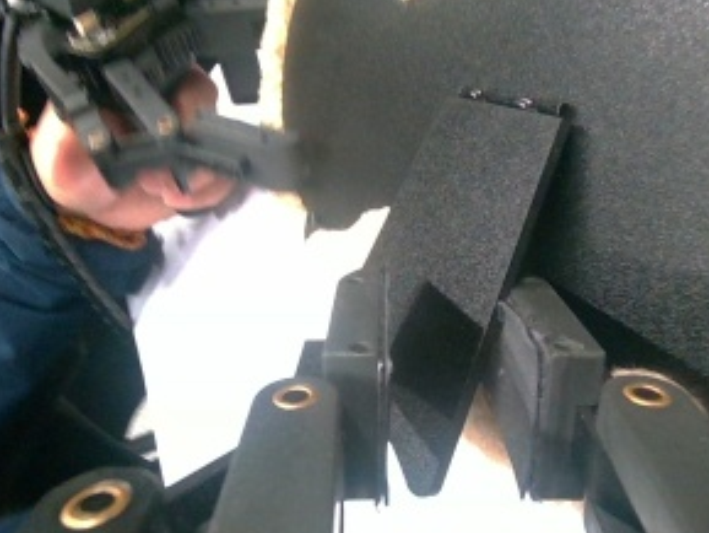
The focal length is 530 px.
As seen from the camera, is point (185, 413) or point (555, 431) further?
point (185, 413)

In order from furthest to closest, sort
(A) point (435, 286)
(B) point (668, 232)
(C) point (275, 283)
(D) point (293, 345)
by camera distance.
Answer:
1. (C) point (275, 283)
2. (D) point (293, 345)
3. (A) point (435, 286)
4. (B) point (668, 232)

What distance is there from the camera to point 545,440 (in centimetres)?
7.5

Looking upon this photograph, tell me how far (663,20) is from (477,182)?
0.154 feet

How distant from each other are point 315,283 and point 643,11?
0.477 ft

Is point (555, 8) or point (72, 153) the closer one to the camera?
point (555, 8)

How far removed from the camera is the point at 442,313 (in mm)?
111

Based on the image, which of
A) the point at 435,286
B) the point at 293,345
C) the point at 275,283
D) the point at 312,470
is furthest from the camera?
the point at 275,283

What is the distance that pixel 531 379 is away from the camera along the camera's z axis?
77 millimetres

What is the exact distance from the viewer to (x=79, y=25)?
0.225 meters

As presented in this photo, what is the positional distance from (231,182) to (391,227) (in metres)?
0.160

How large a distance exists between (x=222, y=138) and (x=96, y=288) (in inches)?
6.35

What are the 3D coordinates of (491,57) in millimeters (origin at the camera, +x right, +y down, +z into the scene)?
(37, -57, 143)

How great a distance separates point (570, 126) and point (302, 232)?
5.51 inches

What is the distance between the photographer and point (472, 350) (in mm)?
97

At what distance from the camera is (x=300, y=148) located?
0.702 ft

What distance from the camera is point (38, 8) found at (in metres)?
0.238

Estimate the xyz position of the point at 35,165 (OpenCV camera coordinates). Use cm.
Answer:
(-15.5, -4.9, 27.1)

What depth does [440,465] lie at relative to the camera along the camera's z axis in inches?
3.72

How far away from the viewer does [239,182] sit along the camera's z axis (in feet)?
1.006

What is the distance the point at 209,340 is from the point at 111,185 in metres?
0.079

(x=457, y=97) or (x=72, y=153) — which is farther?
(x=72, y=153)

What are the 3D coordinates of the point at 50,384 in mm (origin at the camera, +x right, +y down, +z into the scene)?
(-213, 83, 385)
